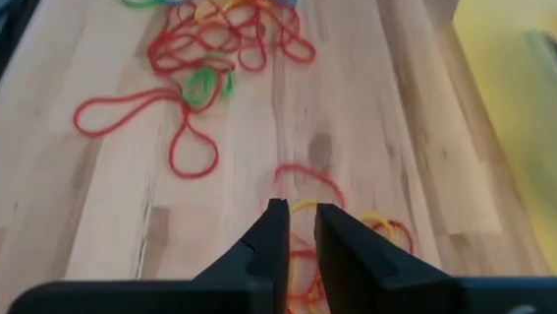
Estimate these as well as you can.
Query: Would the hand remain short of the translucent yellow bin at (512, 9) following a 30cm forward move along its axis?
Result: No.
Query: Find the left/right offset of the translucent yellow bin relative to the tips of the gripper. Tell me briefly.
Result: I'd say 14.1cm to the right.
